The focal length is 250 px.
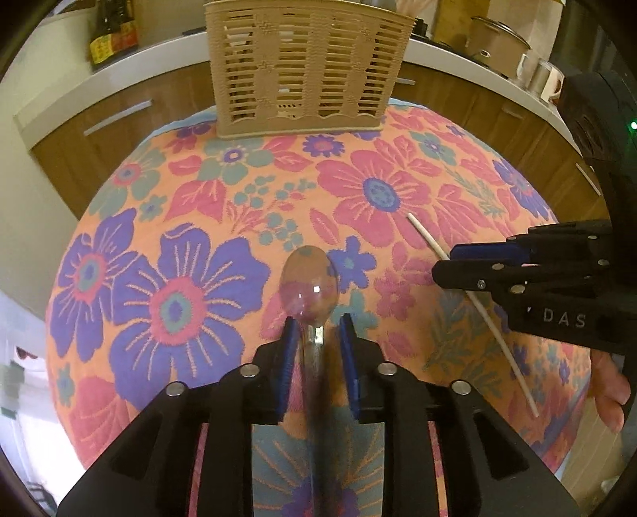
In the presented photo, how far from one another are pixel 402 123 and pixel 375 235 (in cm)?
20.1

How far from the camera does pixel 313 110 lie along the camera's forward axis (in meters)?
0.206

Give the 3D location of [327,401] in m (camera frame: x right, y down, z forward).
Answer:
(0.005, 0.072, 0.113)

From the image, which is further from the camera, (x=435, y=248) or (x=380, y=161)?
(x=380, y=161)

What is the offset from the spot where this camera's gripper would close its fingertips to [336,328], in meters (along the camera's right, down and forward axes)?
(0.010, 0.002, 0.003)

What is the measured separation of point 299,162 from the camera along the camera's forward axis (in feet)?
0.652

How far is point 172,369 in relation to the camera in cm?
10.9

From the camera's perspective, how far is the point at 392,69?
179 mm

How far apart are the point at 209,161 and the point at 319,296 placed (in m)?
0.160

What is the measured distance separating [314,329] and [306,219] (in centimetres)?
7.7

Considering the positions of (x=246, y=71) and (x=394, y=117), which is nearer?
(x=246, y=71)

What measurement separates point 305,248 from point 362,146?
0.137 metres

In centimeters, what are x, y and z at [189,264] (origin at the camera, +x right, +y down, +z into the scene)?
(-8.3, 0.0, 14.1)

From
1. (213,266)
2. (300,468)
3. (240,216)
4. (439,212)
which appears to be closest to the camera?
(300,468)

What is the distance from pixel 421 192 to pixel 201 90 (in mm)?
354

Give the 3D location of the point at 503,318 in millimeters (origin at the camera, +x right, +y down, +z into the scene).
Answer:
(141, 42, 144)

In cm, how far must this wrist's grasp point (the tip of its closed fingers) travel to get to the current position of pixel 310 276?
2.8

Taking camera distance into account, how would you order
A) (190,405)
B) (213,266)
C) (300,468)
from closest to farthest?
1. (190,405)
2. (300,468)
3. (213,266)

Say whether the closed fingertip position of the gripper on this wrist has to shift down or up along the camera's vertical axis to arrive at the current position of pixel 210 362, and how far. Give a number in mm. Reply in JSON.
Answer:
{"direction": "down", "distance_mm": 18}

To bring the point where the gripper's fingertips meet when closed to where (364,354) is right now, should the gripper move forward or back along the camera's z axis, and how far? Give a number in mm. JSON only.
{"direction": "back", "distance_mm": 43}

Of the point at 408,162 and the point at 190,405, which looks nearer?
the point at 190,405

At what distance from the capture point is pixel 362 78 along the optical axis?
0.184 meters

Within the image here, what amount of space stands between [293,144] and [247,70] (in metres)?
0.086

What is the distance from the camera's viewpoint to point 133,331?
0.376ft

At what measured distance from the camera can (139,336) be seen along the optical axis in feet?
0.373

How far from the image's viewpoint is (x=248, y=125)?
0.671ft

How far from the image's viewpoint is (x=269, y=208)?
0.170 metres
